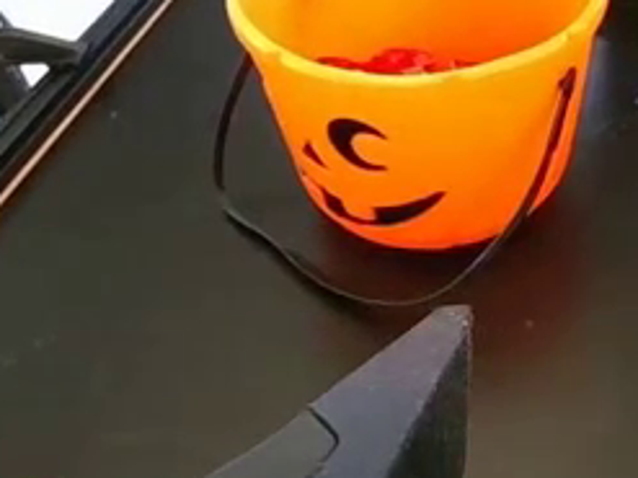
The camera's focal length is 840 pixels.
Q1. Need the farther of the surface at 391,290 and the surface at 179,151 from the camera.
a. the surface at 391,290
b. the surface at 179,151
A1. b

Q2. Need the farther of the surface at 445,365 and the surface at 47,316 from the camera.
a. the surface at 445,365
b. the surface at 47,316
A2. b

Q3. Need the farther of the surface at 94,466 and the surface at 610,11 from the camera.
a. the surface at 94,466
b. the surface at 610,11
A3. b

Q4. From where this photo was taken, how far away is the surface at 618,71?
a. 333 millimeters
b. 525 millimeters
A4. b

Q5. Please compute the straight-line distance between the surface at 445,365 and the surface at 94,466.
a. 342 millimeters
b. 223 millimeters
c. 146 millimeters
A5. a

